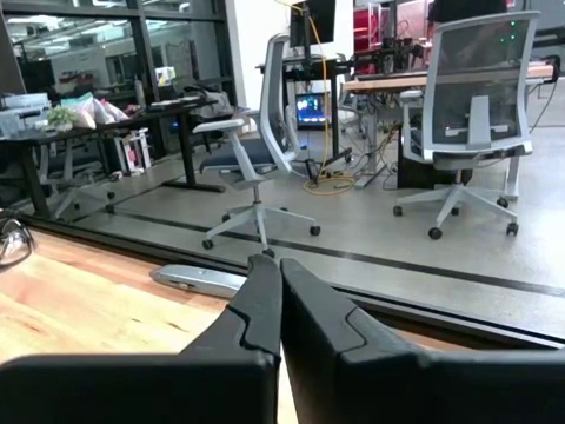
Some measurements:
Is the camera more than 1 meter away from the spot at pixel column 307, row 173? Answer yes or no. yes
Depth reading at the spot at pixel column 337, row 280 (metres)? approx. 1.81 meters
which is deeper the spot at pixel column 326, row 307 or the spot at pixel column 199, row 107 the spot at pixel column 199, row 107
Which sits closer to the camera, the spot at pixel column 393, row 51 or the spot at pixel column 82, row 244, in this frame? the spot at pixel column 82, row 244
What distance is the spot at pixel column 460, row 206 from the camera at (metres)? approx. 2.47 meters
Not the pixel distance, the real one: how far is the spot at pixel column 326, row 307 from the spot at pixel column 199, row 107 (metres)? approx. 2.86 meters
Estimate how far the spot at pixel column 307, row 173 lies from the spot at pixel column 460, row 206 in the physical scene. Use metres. approx. 1.22 meters
